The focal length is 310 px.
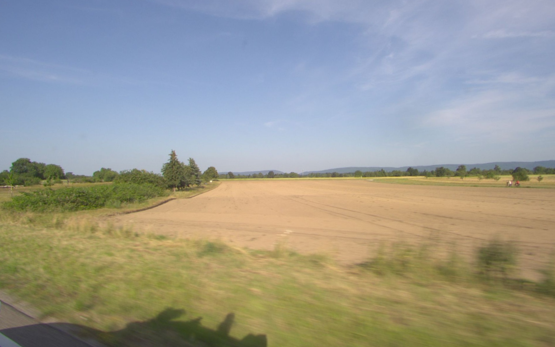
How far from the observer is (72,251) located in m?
7.07

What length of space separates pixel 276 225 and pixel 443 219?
9.31m

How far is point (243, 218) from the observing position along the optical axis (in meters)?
18.6

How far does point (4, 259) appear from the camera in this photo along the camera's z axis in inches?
248

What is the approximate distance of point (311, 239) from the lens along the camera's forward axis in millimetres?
11227

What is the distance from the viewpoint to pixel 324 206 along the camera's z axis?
86.6 ft

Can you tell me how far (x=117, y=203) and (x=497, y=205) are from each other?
1304 inches

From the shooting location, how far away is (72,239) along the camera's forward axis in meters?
9.27

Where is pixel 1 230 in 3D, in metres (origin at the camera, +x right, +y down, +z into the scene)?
(-10.03, 2.01, 10.92)

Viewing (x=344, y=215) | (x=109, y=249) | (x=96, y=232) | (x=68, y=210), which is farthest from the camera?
(x=68, y=210)

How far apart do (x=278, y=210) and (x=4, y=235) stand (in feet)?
56.7

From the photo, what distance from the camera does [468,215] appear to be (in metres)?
18.3

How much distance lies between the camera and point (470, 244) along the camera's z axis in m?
9.95

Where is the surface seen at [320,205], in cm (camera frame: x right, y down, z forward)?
(407, 288, 2918)

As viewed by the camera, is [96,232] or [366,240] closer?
[366,240]

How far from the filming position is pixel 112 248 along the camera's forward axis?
7869 mm

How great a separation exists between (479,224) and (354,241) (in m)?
7.63

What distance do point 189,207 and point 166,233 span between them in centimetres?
1621

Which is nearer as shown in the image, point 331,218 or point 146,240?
point 146,240

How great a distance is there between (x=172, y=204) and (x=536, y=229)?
31.3 metres

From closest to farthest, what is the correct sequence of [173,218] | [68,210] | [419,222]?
[419,222] < [173,218] < [68,210]

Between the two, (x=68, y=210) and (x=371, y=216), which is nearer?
(x=371, y=216)

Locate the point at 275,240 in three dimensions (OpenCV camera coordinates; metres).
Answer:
(-0.08, 2.35, 11.21)
